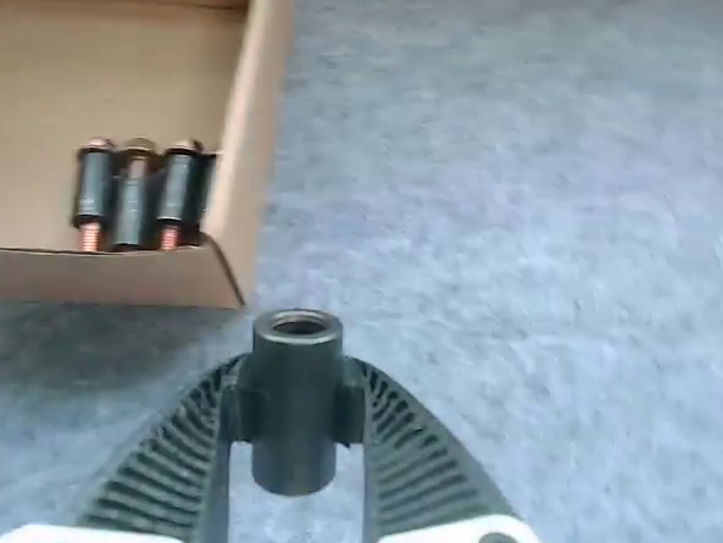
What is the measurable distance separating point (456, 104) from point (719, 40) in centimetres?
15.2

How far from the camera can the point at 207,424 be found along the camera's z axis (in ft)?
0.329

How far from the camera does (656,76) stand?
11.50 inches

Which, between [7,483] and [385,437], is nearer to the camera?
[385,437]

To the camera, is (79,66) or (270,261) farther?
(79,66)

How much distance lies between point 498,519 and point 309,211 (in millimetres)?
191

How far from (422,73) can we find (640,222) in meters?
0.131

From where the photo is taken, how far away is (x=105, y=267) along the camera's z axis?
191 millimetres

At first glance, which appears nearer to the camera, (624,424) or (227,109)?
(624,424)

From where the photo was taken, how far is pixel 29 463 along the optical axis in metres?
0.211

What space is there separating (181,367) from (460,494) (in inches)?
6.48

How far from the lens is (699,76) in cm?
29.3

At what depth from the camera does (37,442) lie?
21.5 cm

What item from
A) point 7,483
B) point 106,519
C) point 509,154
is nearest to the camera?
point 106,519

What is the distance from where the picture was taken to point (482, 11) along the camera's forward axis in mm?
316

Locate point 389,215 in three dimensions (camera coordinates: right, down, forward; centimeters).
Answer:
(1.3, -2.6, 25.5)

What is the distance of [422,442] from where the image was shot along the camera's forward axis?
0.098 metres

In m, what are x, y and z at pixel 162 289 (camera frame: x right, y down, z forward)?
(-0.078, 0.007, 0.214)

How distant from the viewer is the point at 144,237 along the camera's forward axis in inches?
9.10

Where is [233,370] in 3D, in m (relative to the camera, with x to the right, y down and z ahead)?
(-0.027, 0.021, 0.118)

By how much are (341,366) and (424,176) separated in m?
0.165

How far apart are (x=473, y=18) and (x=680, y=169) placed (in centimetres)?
13.7

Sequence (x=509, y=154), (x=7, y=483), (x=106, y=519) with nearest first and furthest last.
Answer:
(x=106, y=519) < (x=7, y=483) < (x=509, y=154)
